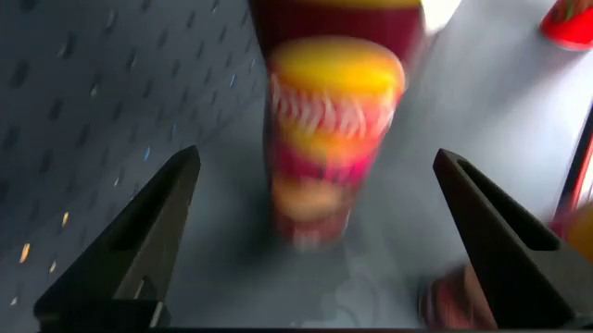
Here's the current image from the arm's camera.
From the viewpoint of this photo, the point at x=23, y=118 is 17.0 centimetres away.
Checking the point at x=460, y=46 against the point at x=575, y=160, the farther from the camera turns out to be the point at x=460, y=46.
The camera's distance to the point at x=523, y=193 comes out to 25.2 centimetres.
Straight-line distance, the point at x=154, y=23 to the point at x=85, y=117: 7.9 centimetres.
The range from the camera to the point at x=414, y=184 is 26.1 centimetres.
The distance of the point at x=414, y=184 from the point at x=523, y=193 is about 8.9 centimetres.
